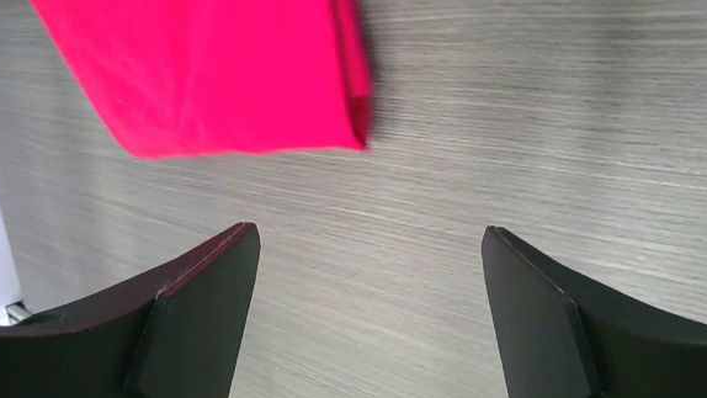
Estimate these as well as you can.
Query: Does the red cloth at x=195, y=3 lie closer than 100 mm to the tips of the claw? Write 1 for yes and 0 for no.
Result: 0
